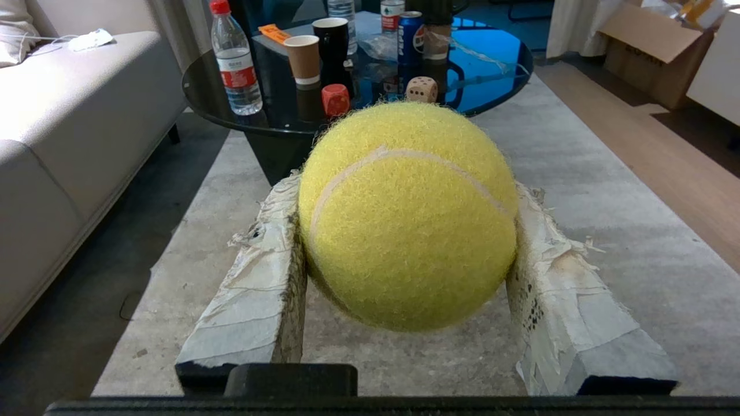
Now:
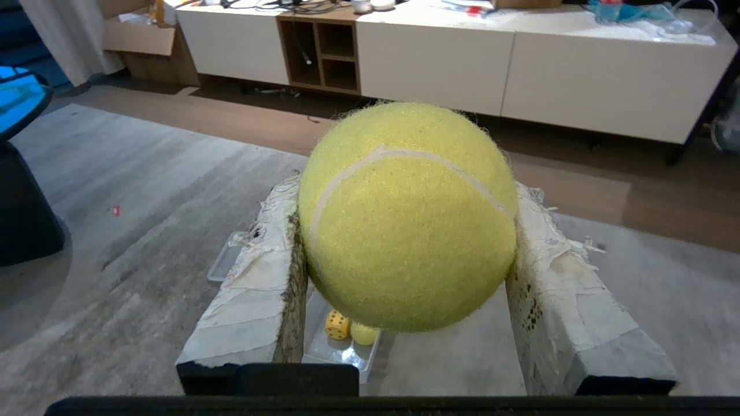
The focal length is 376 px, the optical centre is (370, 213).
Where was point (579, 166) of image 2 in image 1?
out of view
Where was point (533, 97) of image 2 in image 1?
out of view
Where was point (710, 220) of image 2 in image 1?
out of view
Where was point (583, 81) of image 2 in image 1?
out of view
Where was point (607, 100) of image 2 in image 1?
out of view
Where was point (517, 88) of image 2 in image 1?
out of view
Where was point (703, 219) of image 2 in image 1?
out of view
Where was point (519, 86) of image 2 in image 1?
out of view
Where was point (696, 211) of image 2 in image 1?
out of view
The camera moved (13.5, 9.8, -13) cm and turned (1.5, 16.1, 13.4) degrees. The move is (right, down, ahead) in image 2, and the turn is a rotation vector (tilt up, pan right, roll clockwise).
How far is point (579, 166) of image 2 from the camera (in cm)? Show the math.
In image 1: out of view, so can't triangulate
Depth ≈ 131.7 cm
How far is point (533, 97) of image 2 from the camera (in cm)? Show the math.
In image 1: out of view, so can't triangulate
Depth ≈ 130.0 cm
